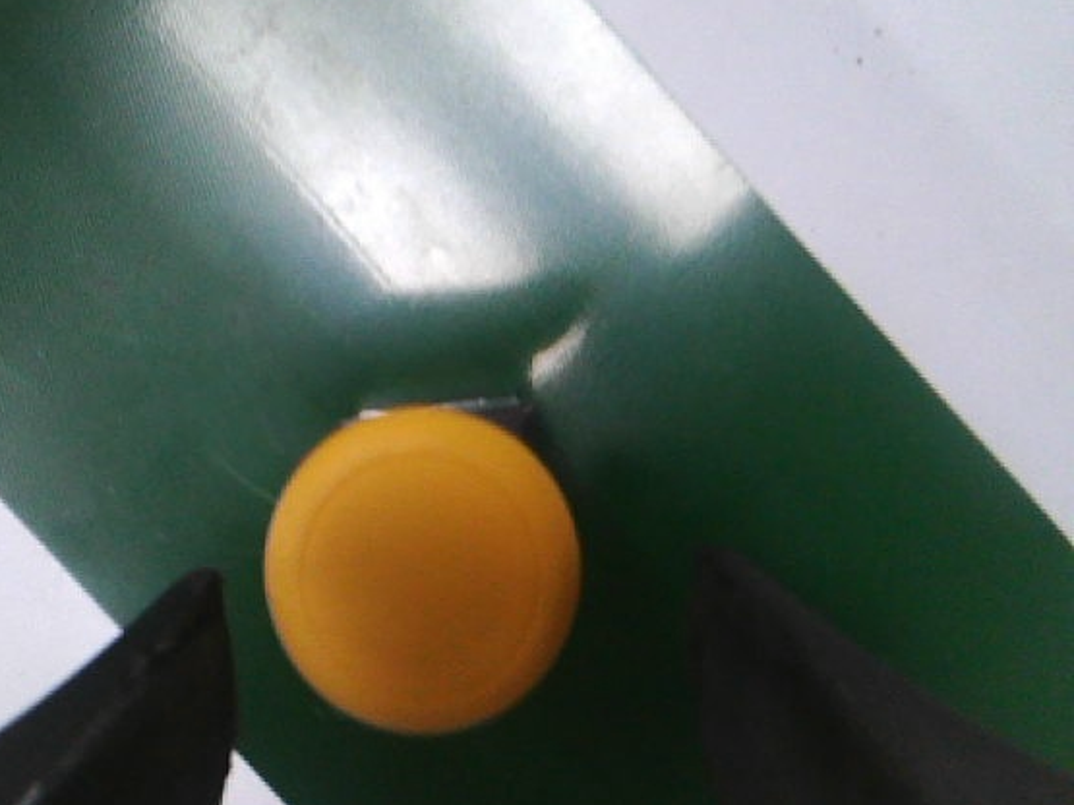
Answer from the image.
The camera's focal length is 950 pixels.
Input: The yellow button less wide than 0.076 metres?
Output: Yes
